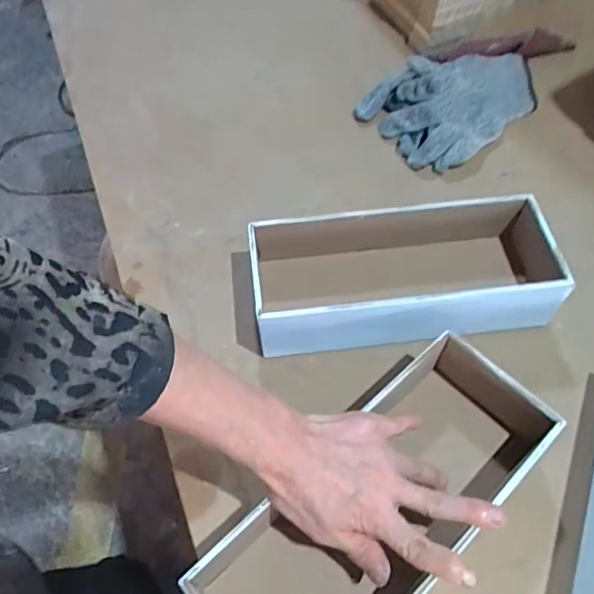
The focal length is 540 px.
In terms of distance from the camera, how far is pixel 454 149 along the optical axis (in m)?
0.59

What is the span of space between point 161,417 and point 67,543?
951 millimetres

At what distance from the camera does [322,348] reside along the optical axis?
0.47 meters

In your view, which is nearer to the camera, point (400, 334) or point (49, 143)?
point (400, 334)

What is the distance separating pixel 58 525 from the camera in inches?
41.79

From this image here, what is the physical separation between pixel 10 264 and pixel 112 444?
1.02m

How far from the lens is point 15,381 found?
0.753ft

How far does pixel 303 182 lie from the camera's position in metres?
0.61

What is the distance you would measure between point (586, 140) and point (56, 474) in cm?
114.0

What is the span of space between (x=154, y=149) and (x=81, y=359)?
0.48 metres

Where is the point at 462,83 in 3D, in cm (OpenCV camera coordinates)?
(18.5, -23.9, 60.9)

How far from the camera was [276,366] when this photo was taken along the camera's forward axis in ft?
1.56

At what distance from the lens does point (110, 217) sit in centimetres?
56.6

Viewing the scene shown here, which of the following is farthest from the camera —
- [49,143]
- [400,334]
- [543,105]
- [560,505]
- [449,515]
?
[49,143]

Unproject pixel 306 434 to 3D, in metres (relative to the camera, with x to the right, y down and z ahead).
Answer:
(0.006, 0.087, 0.341)

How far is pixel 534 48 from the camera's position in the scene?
700mm

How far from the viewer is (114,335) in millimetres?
257

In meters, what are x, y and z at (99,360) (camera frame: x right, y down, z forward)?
(-0.092, 0.029, 0.249)

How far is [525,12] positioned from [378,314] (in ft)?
2.07

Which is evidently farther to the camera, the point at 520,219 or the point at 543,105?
the point at 543,105

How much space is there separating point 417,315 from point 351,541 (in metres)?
0.19

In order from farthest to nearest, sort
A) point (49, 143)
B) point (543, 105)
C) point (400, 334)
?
1. point (49, 143)
2. point (543, 105)
3. point (400, 334)

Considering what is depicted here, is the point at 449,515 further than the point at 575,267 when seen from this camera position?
No
